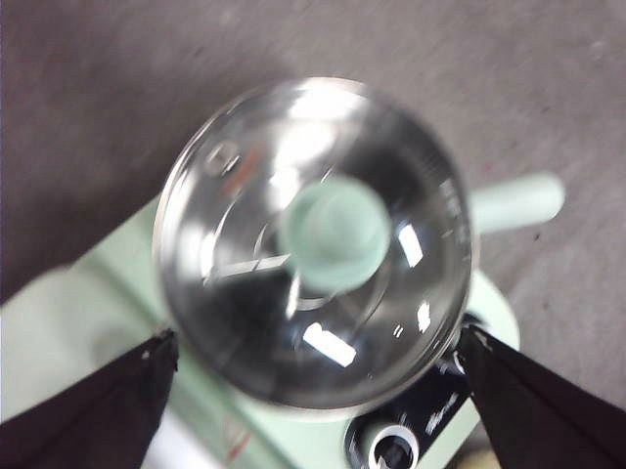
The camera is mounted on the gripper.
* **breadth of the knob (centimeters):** 5
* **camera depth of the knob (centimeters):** 17
